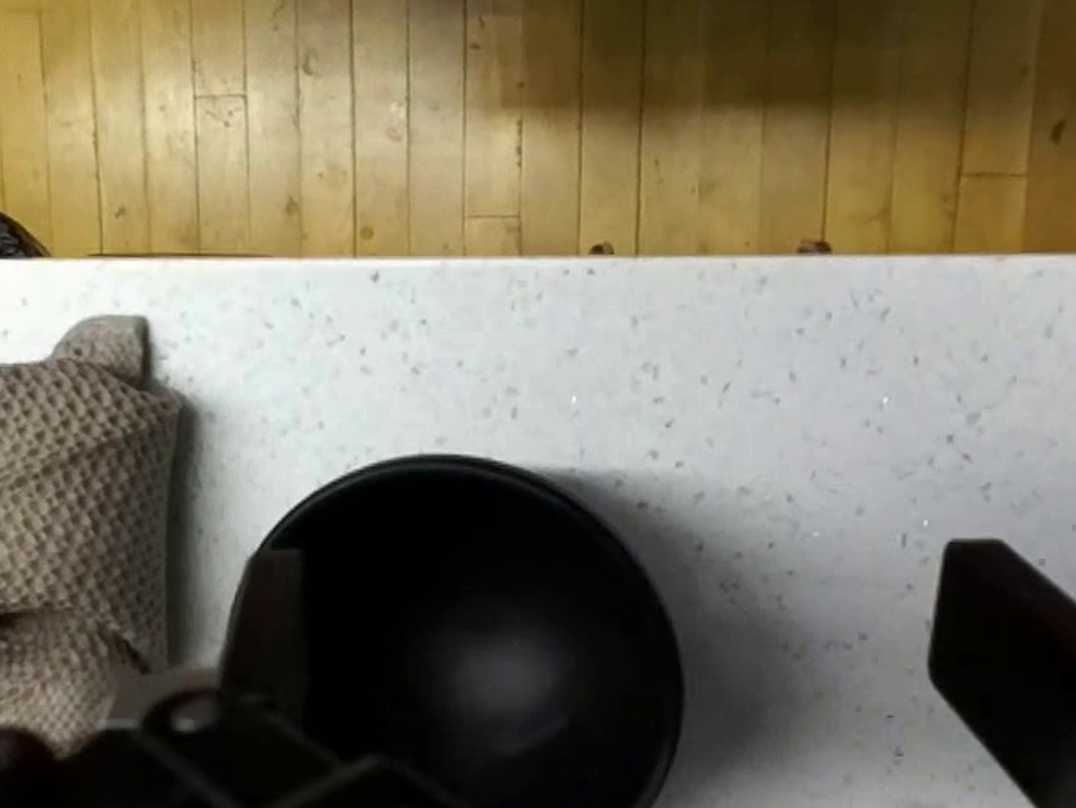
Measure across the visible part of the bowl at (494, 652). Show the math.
Real size ≈ 11.6 cm
Edges: (271, 533), (677, 731)
Size in pixels = sqrt((677 - 271)^2 + (731 - 533)^2) = 452 px
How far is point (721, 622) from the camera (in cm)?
34.9
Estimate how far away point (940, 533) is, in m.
0.33
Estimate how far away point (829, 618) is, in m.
0.34
